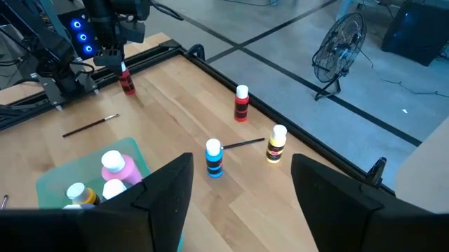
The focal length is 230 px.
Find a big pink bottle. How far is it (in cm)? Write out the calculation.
Pixel: (119, 169)
Edges: (102, 164), (138, 169)
Apparent size = sqrt((138 - 102)^2 + (169 - 164)^2) = 36 px
Real size: about 5.3 cm
Depth = focal length * real size / apparent size = 230 * 5.3 / 36 = 33.9 cm
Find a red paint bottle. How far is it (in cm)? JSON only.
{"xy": [242, 97], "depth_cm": 54.3}
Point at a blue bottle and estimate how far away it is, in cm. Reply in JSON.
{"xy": [214, 150], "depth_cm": 42.5}
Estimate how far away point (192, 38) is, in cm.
257.8
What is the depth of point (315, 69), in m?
2.056
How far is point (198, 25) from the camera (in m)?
2.802
